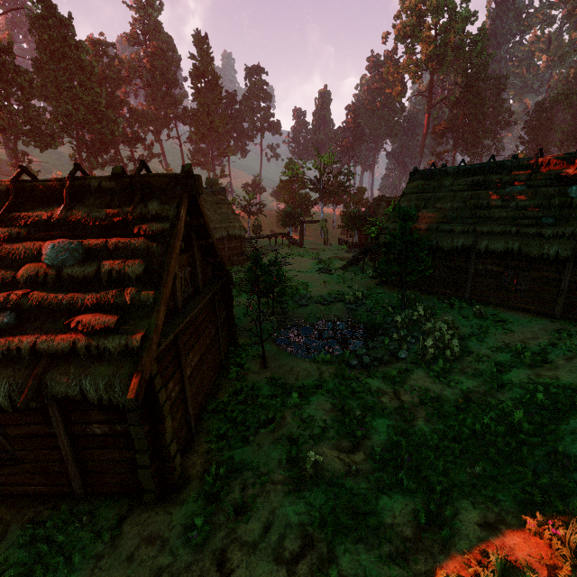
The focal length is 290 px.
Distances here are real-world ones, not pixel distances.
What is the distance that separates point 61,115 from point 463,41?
68492mm

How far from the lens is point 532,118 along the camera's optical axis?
194ft

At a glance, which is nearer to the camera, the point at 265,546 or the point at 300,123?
the point at 265,546

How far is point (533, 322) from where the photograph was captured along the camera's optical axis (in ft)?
44.9

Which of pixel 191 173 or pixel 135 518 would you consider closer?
pixel 135 518

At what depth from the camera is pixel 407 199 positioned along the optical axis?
20500 mm

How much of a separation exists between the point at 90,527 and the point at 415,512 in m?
7.07

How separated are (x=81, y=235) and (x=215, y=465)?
7056 mm

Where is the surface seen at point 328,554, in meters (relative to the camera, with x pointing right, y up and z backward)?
(0.74, -4.89, -5.31)

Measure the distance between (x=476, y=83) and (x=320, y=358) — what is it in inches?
2791

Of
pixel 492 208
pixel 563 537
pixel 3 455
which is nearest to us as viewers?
pixel 563 537

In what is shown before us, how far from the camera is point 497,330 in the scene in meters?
13.7

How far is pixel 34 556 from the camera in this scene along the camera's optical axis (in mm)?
5891

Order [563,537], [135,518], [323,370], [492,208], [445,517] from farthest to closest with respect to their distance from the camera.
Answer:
1. [492,208]
2. [323,370]
3. [135,518]
4. [445,517]
5. [563,537]

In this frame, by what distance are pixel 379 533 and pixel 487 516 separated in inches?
82.8

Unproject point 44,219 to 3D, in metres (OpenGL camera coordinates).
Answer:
(-6.78, 1.92, -8.02)

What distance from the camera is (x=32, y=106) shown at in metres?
36.3

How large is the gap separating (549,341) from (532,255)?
4625 mm

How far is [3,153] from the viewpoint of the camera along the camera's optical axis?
68.9 meters

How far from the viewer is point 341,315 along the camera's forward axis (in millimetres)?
18984

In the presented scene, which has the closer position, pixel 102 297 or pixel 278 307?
pixel 102 297

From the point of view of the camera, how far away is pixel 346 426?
342 inches

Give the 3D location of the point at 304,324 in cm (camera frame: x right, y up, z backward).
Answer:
(100, -225, -1825)
